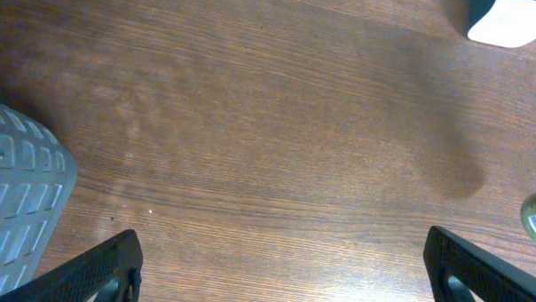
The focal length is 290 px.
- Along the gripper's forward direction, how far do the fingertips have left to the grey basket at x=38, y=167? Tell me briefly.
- 11.0 centimeters from the fingertips.
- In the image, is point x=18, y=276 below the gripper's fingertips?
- Yes.
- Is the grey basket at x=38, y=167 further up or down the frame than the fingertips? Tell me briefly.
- The grey basket at x=38, y=167 is further up in the frame.
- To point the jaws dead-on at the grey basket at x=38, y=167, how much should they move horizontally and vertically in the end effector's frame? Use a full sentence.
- Move the gripper 18.2 centimeters to the left and 3.7 centimeters down.
